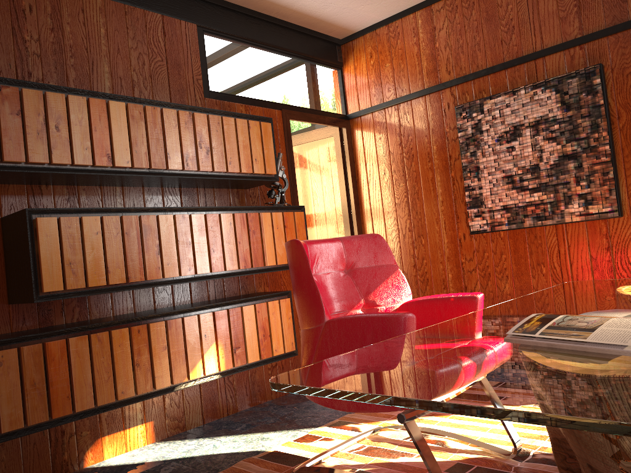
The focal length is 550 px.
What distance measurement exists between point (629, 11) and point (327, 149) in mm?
2234

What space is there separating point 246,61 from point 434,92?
1.32 meters

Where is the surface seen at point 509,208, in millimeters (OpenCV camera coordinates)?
(1224, -177, 3440)

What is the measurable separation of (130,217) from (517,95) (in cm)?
240

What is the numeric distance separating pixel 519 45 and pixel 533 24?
0.45 ft

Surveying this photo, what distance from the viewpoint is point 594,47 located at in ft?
10.3

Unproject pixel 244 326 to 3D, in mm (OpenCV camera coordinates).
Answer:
(-385, 492, 2980)

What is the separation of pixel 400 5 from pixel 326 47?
0.66 meters

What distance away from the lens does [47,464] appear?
248cm

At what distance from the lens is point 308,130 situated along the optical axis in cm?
465

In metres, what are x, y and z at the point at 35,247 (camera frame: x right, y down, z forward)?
(-1.16, 0.05, 2.26)

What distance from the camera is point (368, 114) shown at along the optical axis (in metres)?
4.24

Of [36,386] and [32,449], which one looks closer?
[36,386]

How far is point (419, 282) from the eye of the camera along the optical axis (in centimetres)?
399

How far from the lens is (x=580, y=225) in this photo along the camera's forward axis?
3.23 m

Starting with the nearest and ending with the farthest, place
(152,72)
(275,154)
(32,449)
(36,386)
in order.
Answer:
(36,386) < (32,449) < (152,72) < (275,154)

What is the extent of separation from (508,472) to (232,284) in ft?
6.20

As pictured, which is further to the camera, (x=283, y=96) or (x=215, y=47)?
(x=283, y=96)

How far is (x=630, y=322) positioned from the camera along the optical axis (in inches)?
42.3

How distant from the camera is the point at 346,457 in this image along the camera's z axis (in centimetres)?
234

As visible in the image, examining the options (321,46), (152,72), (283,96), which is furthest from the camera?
(321,46)

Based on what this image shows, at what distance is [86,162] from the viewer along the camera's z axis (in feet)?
7.97

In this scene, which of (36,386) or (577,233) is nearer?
(36,386)
